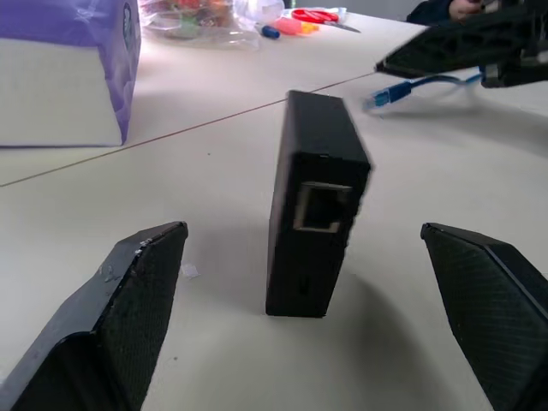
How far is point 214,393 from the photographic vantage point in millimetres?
77

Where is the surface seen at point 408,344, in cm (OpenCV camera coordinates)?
(3.7, 3.8, 9.4)

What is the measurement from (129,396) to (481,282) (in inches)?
2.97

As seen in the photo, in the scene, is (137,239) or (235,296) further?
(235,296)

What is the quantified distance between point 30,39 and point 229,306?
0.125 m

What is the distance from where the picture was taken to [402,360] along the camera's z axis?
9.1cm

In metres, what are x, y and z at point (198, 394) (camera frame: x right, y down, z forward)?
(-0.017, 0.042, 0.076)

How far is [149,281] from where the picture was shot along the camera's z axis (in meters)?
0.074

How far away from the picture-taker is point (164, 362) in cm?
8.1

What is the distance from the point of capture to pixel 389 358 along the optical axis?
0.091 meters

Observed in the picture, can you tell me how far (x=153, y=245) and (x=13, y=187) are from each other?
10.1cm

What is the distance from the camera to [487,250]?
72mm

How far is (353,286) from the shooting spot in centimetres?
10.8

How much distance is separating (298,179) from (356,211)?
0.048 feet

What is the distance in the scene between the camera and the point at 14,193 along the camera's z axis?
0.443 feet

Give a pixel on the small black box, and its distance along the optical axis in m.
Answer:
(316,203), 0.075 m

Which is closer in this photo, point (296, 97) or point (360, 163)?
point (360, 163)

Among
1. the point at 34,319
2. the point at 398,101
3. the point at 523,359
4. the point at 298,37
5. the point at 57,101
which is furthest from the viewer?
the point at 298,37
